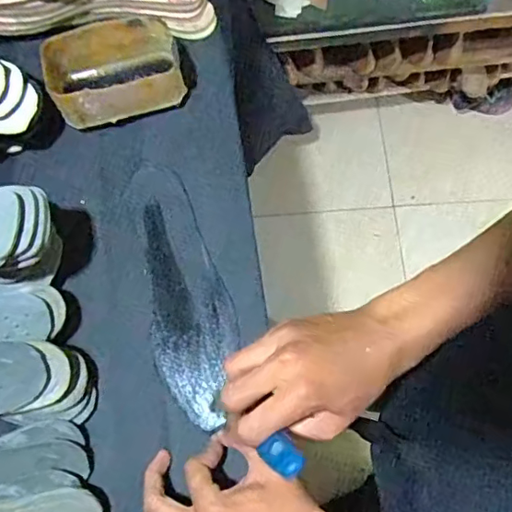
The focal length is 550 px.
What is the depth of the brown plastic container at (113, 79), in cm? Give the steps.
Edge pixels: (44, 87), (179, 53)
Real size ≈ 13.7 cm
Size in pixels = √((179 − 44)² + (87 − 53)²) = 139 px
Distance = focal length × real size ÷ size in pixels = 550 × 13.7 ÷ 139 = 54.2 cm
